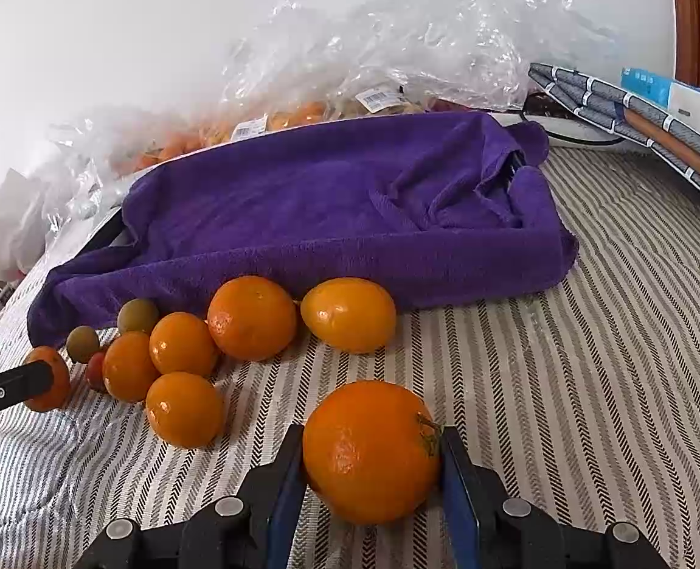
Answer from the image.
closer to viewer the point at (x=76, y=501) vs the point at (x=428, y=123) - the point at (x=76, y=501)
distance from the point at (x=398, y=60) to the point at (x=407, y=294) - 32 cm
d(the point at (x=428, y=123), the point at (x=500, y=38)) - 12 cm
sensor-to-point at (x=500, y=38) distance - 28 cm
